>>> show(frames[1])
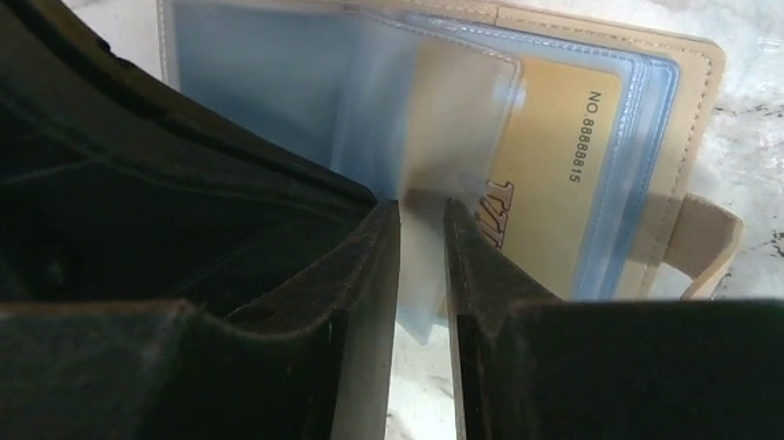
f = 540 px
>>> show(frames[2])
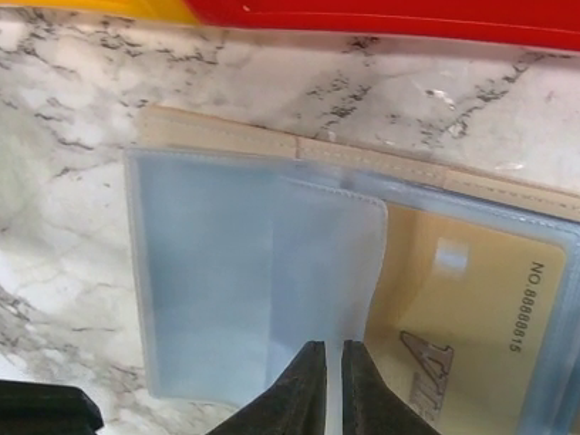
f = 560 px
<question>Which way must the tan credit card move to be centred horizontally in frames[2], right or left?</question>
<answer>left</answer>
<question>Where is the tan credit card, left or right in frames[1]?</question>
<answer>right</answer>
